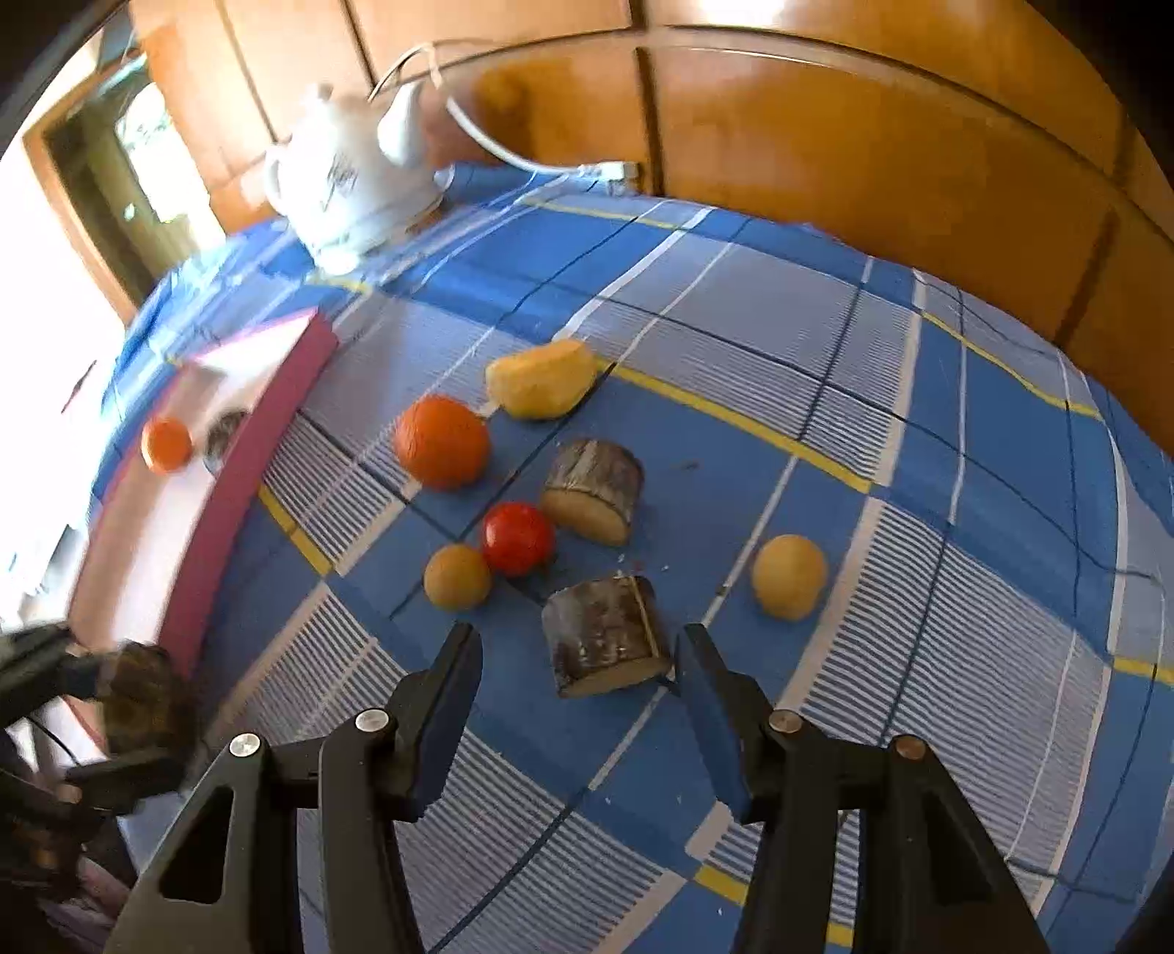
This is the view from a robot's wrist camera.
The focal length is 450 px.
**Question:** If you put the red fruit at column 515, row 531 next to the tangerine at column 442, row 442 on a table, which would be longer?
**Answer:** The tangerine

**Question:** Where the tangerine at column 442, row 442 currently is, that's where the red fruit at column 515, row 531 should go; what's the move in the camera's left/right, up/down and forward/back directions? Give it in cm.
**Answer:** Left 3.0 centimetres, up 3.3 centimetres, forward 1.3 centimetres

